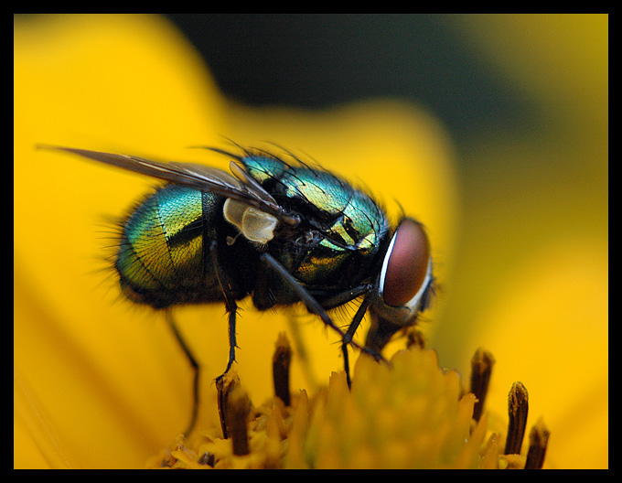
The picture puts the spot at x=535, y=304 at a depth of 36 mm.
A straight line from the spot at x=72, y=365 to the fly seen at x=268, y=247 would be 9 mm long.
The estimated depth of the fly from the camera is 25 mm.
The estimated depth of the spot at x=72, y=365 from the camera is 30 mm.
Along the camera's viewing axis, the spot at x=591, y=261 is 37 mm out.
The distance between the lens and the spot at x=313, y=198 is 25 mm.
